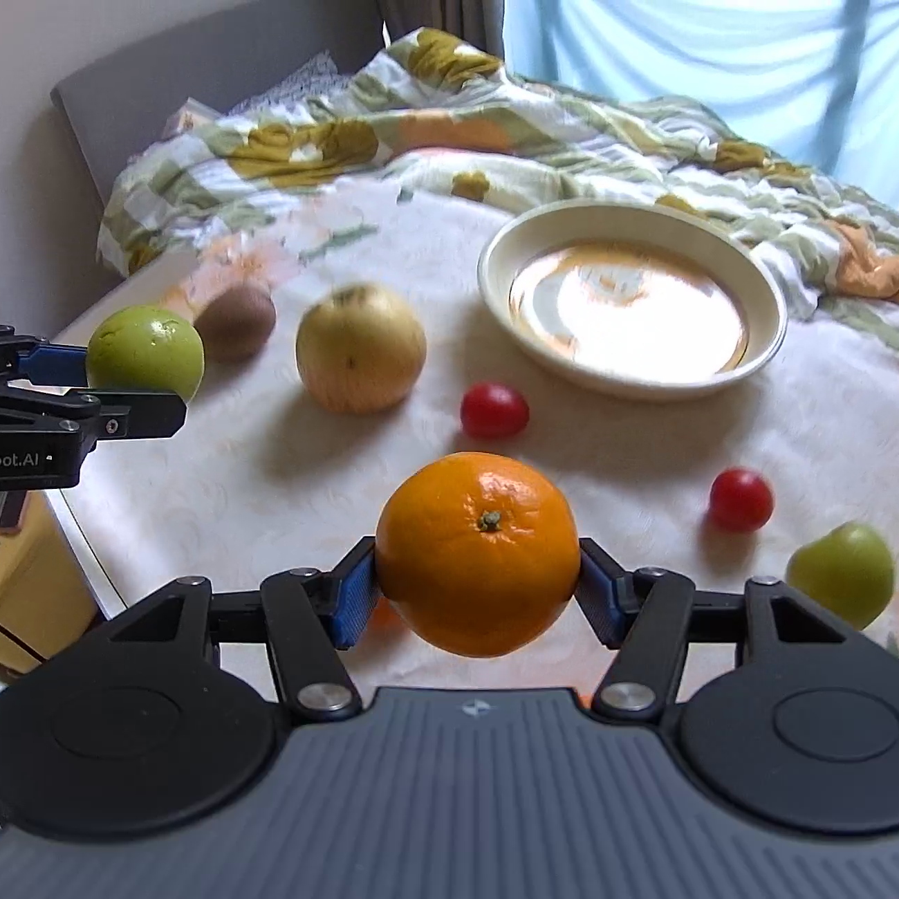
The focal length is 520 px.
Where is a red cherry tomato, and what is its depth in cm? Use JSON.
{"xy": [495, 410], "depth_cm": 24.9}
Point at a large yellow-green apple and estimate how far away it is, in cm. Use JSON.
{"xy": [362, 358], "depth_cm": 24.4}
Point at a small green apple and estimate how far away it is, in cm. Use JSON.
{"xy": [842, 575], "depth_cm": 15.9}
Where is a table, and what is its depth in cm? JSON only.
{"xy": [606, 450], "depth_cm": 25.4}
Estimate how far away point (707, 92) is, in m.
1.108
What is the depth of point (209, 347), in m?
0.295
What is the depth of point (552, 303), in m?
0.319
